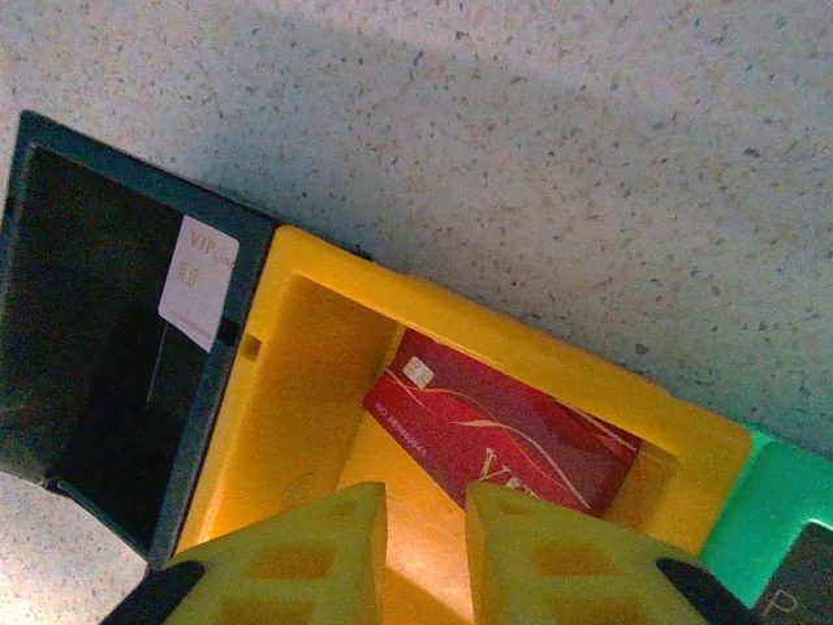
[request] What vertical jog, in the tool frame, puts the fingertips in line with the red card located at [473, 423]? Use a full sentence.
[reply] The up/down move of the end effector in its own frame that lines it up with the red card located at [473, 423] is 43 mm down.
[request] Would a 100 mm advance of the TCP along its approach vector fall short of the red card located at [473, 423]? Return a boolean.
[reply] False
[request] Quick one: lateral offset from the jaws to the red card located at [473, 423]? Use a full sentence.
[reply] The horizontal offset in the image from the tool tip to the red card located at [473, 423] is 18 mm to the right.
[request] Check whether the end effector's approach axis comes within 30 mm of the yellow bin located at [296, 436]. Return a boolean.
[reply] False
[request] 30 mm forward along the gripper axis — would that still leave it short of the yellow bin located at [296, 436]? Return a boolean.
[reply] True
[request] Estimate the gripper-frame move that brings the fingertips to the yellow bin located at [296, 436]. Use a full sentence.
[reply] Using the gripper's own axes, the move from the fingertips to the yellow bin located at [296, 436] is 43 mm to the left, 40 mm down and 69 mm forward.
